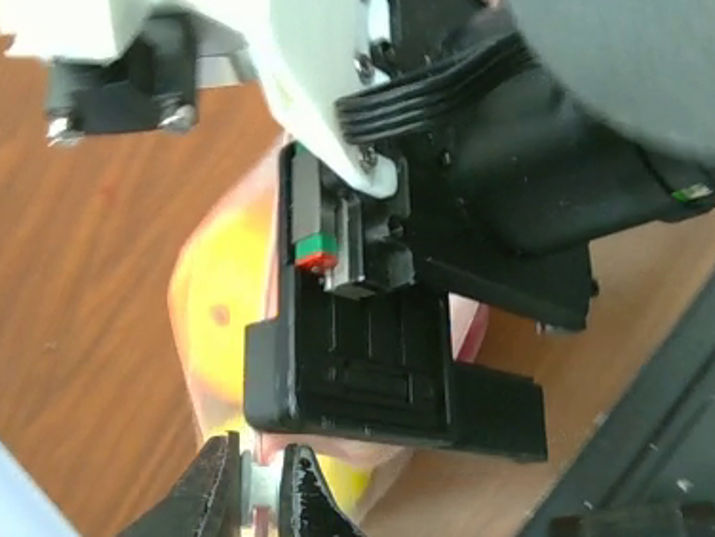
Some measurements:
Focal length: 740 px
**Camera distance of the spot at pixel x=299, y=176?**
0.153 metres

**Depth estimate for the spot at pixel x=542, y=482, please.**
0.438 metres

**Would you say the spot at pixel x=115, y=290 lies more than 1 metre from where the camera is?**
no

